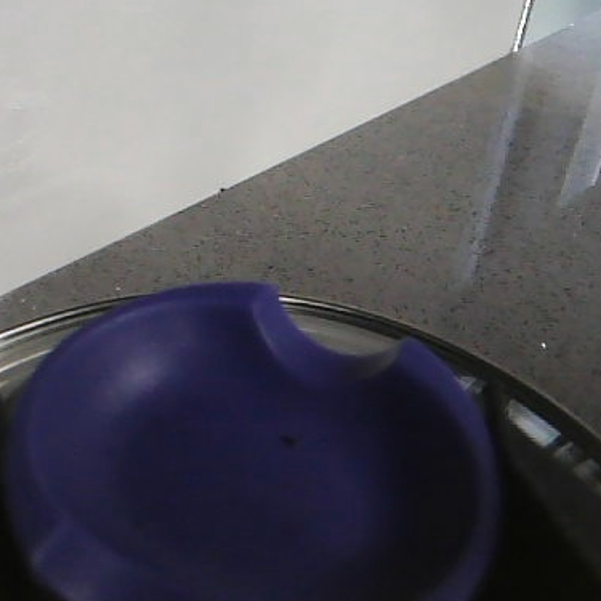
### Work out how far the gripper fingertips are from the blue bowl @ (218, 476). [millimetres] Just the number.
15

